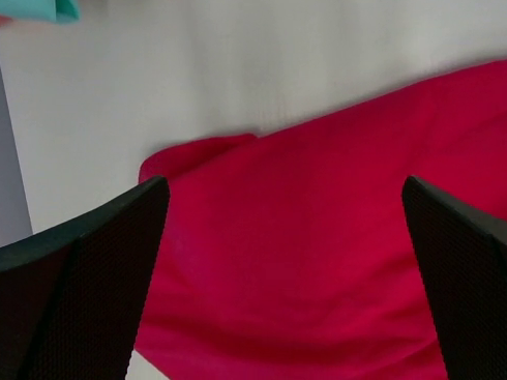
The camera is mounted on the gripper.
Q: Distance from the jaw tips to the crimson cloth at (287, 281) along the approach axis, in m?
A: 0.031
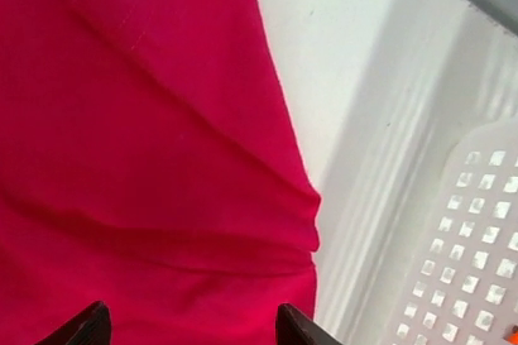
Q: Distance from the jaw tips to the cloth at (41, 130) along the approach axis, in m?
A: 0.053
